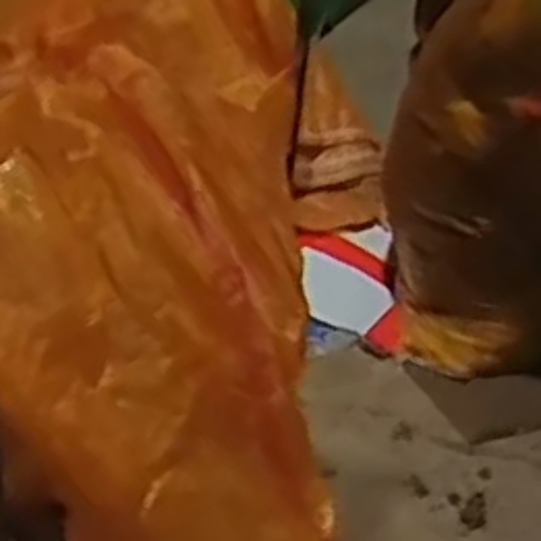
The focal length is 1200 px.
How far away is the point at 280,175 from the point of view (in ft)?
2.204

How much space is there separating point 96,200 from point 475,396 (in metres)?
0.826

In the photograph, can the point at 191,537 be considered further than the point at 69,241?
Yes

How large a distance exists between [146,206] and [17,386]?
11.7 centimetres

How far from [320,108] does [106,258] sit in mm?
986

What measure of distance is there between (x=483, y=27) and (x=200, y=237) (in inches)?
23.42

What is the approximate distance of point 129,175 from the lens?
0.600m

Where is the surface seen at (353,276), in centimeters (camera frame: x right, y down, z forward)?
(10.0, 0.8, 146.2)

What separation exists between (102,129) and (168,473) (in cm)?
18.2

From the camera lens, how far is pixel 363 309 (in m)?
1.481

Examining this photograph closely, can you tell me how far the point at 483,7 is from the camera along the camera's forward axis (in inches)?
45.98

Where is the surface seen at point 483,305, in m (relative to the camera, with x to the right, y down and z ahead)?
(0.228, 0.038, 1.294)

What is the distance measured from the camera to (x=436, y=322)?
132.9 cm

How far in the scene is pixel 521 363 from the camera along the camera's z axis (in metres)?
1.305

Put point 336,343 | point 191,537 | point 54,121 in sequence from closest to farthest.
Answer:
point 54,121 < point 191,537 < point 336,343

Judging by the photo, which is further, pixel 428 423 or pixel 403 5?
pixel 403 5

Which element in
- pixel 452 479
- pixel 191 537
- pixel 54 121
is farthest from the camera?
pixel 452 479

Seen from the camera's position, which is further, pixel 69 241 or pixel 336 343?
pixel 336 343

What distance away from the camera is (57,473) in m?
0.587

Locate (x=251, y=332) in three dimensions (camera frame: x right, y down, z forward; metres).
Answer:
(-0.011, 0.035, 0.682)

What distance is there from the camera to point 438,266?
131.3cm

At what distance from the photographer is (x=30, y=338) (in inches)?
21.68

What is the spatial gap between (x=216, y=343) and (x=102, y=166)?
0.137 m
